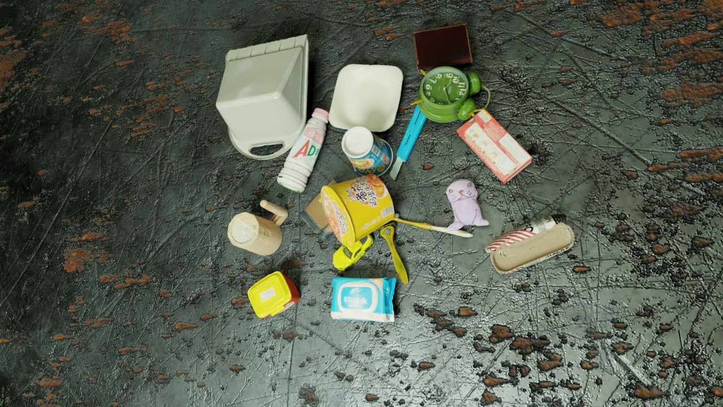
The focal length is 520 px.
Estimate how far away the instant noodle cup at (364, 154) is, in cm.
112.3
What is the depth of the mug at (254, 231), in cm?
116.6
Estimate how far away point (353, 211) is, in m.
1.022
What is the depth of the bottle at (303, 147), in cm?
119.9
